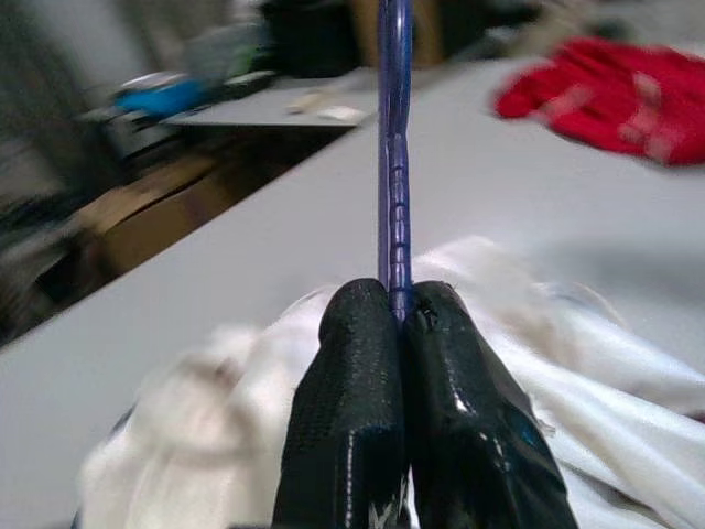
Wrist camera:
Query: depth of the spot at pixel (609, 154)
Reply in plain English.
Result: From the lens, the spot at pixel (609, 154) is about 53.5 cm away.
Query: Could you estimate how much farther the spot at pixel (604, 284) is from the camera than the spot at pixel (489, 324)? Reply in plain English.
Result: The distance from the camera to the spot at pixel (604, 284) minus the distance to the spot at pixel (489, 324) comes out to 9.4 cm.
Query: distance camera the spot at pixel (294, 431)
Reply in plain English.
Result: The spot at pixel (294, 431) appears at a camera distance of 6.2 cm.
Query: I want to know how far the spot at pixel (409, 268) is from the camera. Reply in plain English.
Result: Seen from the camera, the spot at pixel (409, 268) lies at a depth of 9.2 cm.
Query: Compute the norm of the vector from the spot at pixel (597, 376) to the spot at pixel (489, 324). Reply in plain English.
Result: The straight-line distance between the spot at pixel (597, 376) and the spot at pixel (489, 324) is 6.4 cm.
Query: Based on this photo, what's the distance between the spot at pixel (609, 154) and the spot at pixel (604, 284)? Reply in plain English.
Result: Going straight from the spot at pixel (609, 154) to the spot at pixel (604, 284) covers 25.2 cm.
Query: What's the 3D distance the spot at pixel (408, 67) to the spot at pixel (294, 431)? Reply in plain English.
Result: From the spot at pixel (408, 67) to the spot at pixel (294, 431) it is 8.8 cm.
